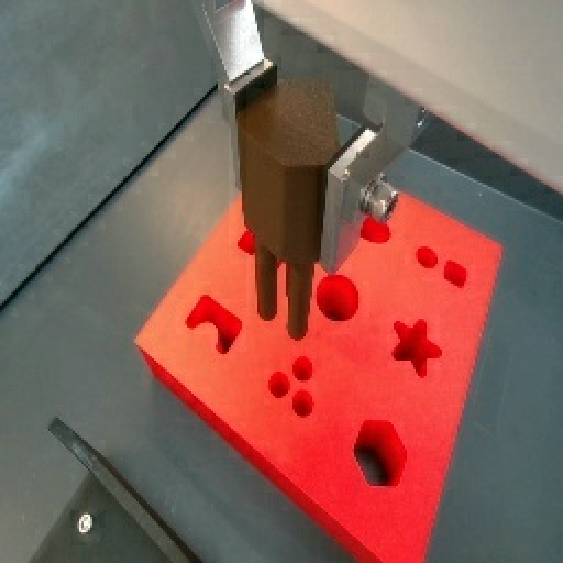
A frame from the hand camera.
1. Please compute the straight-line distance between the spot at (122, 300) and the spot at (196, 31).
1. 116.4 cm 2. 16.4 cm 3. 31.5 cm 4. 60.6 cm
3
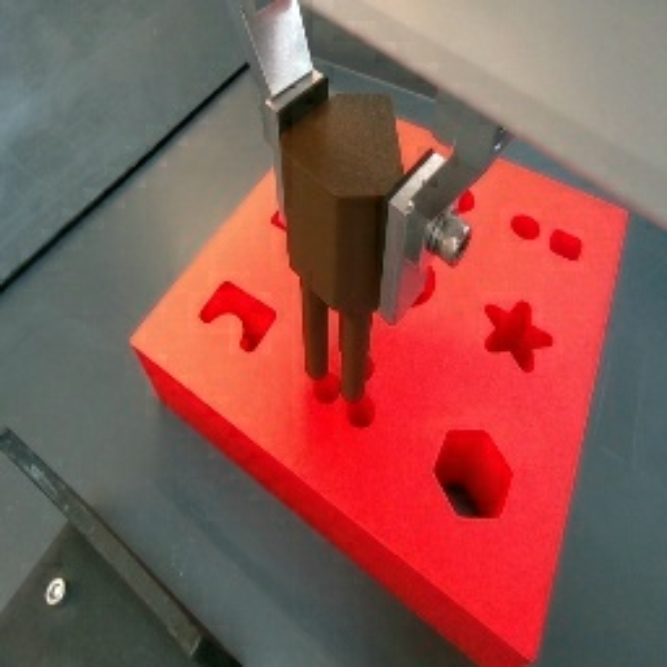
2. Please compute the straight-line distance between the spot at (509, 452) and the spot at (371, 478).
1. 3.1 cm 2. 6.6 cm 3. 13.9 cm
2
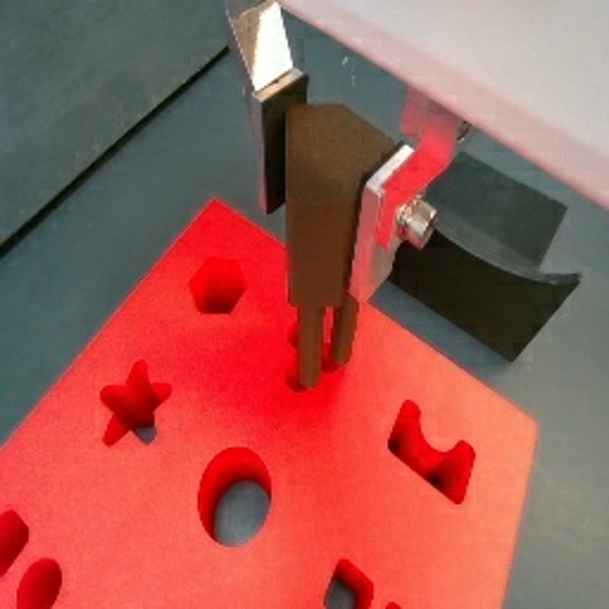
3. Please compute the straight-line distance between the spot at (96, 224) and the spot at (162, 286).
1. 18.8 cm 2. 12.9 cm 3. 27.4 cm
2
